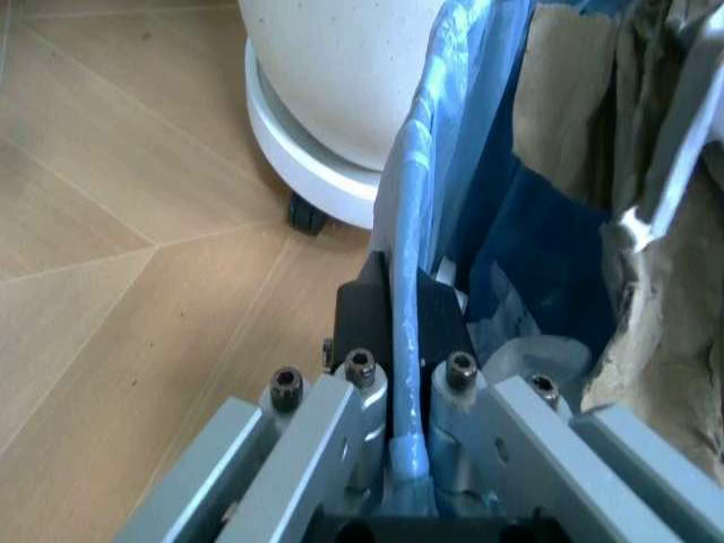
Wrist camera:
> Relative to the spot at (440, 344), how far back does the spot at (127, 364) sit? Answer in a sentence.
I'd say 31.8 cm.
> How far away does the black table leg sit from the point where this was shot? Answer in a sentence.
No black table leg in view, so I can't say.
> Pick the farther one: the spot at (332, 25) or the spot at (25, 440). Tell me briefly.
The spot at (25, 440), by depth.
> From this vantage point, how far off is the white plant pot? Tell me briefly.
About 33.6 cm.
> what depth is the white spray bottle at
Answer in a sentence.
I'd need a view that shows the white spray bottle, and this one doesn't.
